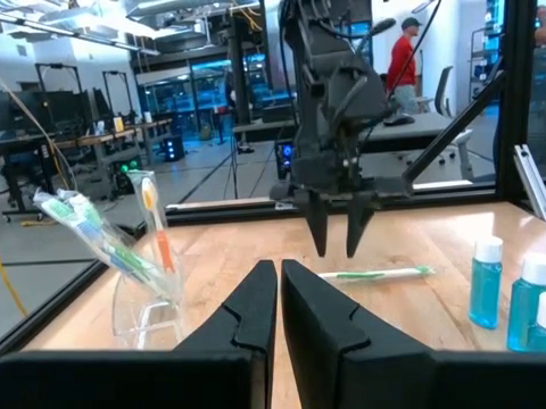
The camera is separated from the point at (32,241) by 130 inches.
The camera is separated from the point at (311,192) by 19 inches.
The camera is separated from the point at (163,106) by 188 inches.
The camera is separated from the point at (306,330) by 3 inches.
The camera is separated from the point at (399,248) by 23 inches.
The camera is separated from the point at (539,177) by 26 inches.
